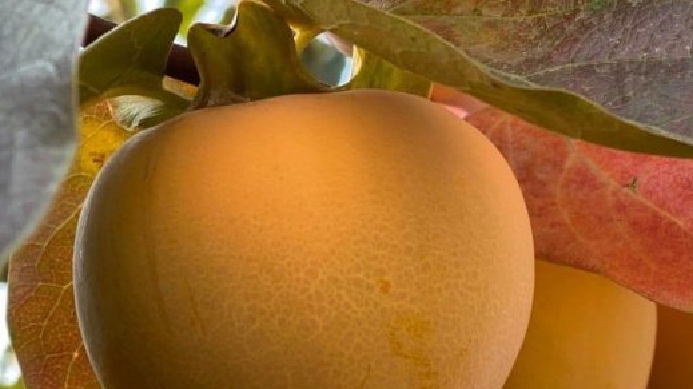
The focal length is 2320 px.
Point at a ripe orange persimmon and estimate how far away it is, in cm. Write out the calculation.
Location: (303, 290)
Edges: (83, 318), (532, 258)
Size in the image = √((532 − 83)² + (318 − 258)²) = 453 px
True size ≈ 7.1 cm
Distance = focal length × true size ÷ size in the image = 2320 × 7.1 ÷ 453 = 36.4 cm
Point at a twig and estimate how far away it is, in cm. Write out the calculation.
Location: (171, 64)
Edges: (86, 24), (200, 76)
Size in the image = √((200 − 86)² + (76 − 24)²) = 125 px
True size ≈ 2.2 cm
Distance = focal length × true size ÷ size in the image = 2320 × 2.2 ÷ 125 = 40.8 cm
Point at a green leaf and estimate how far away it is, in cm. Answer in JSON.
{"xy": [592, 40], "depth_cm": 36.6}
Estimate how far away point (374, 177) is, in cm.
36.7
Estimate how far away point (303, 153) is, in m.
0.366
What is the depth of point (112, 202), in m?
0.371
